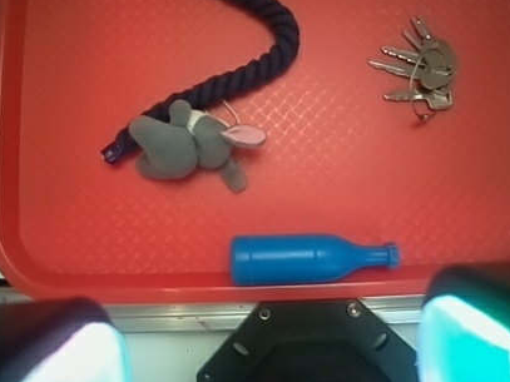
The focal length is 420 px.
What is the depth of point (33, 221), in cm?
29.1
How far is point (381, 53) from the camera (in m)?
0.309
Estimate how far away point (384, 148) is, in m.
0.303
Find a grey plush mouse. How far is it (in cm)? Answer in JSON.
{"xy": [181, 145], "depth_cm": 27.7}
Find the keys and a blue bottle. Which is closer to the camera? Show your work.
Keys: pixel (424, 75), depth ≈ 30.3 cm
Blue bottle: pixel (307, 259), depth ≈ 26.9 cm
Compare the depths: 26.9 < 30.3
Closer: blue bottle
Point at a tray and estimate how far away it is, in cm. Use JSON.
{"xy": [83, 0], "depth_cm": 30.6}
